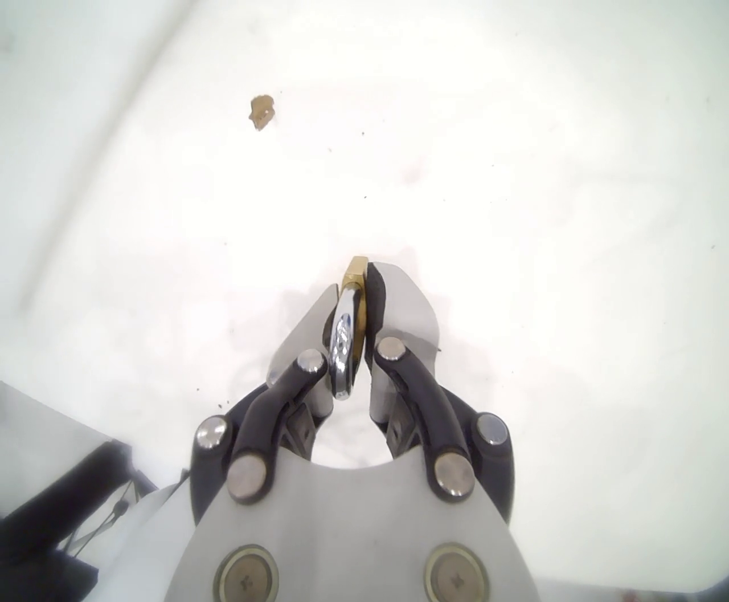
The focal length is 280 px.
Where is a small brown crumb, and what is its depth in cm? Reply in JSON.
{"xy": [262, 105], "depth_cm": 12.2}
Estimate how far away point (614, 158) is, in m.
0.117
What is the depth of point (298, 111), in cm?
12.2
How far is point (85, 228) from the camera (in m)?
0.145
